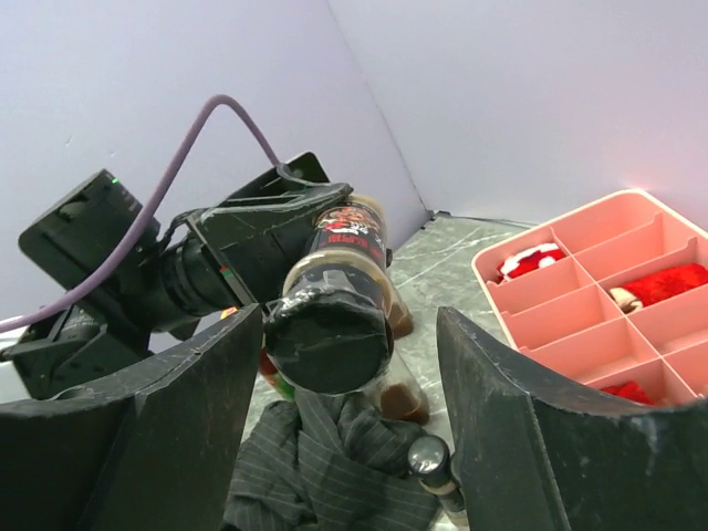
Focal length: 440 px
Question: Is the black lid at (x=330, y=337) less than 0.05 meters away from where the picture was taken? (Y/N)
Answer: N.

Question: Tell me which of point (x=544, y=243) and point (x=269, y=34) sits nearer to the lens. Answer in a sentence.
Answer: Point (x=544, y=243) sits closer.

Question: Does point (x=568, y=406) or point (x=113, y=204) sit farther from the camera? Answer in a sentence.
Answer: Point (x=113, y=204) sits farther back.

Question: Please give distance of point (x=269, y=34) from the black lid at (x=330, y=337). Tell me briefly.
Answer: About 0.687 meters apart.

Question: Depth estimate for point (x=123, y=445), please. Answer in a sentence.
Answer: That's 0.068 meters.

Question: Assess if point (x=333, y=373) is at a larger distance from the camera than point (x=492, y=478). (Y/N)
Answer: Y.

Question: Point (x=123, y=445) to point (x=113, y=204), how far? Tell me briefly.
Answer: 0.240 meters or so.

